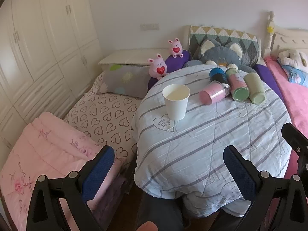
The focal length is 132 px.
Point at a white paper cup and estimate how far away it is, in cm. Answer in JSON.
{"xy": [176, 101], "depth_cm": 32.1}
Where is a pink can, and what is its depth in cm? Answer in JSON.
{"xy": [213, 95], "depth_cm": 38.8}
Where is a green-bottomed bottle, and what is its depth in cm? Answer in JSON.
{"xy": [238, 85], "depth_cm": 39.2}
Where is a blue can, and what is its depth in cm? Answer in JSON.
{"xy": [218, 74], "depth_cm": 44.5}
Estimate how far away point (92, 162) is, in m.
0.080
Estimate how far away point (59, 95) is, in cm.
127.9
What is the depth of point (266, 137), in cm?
30.2
